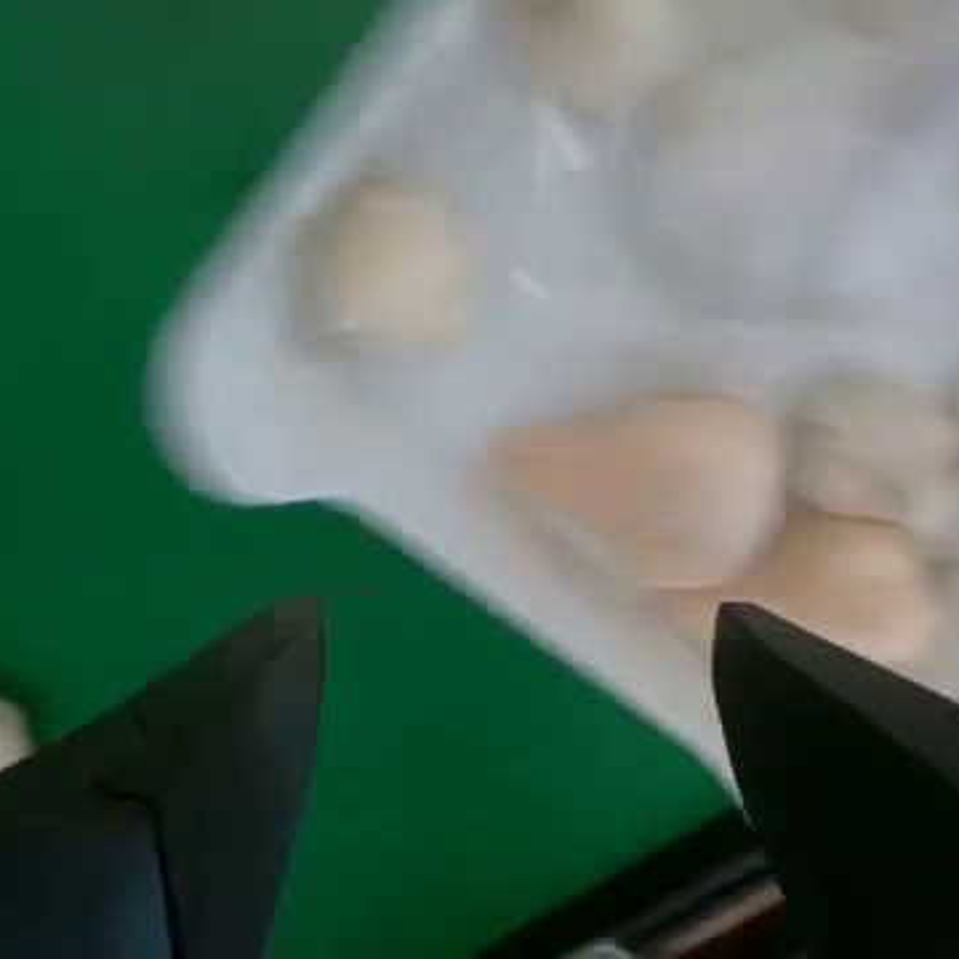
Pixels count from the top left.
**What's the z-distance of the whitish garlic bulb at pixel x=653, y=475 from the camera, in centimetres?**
Approx. 20.8 cm.

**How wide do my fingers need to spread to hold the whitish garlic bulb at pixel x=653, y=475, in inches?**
Approx. 2.5 in.

